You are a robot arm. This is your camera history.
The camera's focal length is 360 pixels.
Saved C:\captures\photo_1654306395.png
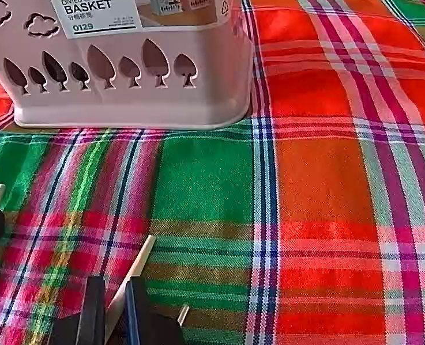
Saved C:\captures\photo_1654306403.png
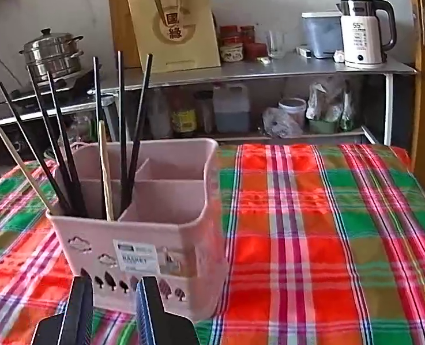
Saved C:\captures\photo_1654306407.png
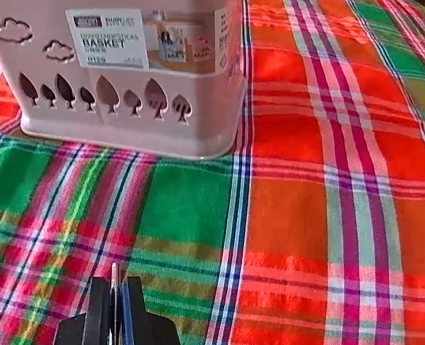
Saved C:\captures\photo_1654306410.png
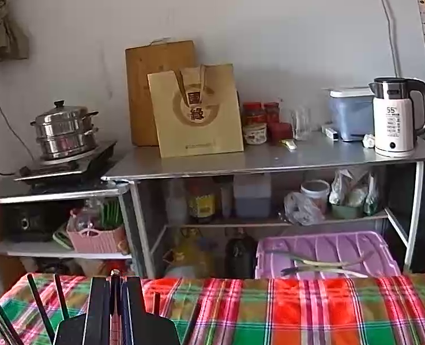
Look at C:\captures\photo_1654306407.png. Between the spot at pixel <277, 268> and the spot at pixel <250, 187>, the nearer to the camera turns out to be the spot at pixel <277, 268>.
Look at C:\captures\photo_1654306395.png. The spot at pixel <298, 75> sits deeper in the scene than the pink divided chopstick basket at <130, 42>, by 4.7 centimetres.
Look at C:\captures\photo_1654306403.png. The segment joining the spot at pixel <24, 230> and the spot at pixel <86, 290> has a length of 43.1 centimetres.
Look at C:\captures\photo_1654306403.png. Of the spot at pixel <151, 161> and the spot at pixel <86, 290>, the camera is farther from the spot at pixel <151, 161>.
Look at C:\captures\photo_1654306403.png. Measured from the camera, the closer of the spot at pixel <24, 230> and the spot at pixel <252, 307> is the spot at pixel <252, 307>.
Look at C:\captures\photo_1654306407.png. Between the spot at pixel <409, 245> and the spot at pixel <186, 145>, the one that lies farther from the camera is the spot at pixel <186, 145>.
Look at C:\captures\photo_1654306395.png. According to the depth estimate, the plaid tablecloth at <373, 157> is 15.3 centimetres from the camera.
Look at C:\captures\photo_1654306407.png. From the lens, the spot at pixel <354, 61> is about 28.2 centimetres away.
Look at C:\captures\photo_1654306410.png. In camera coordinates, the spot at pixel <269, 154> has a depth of 124.0 centimetres.
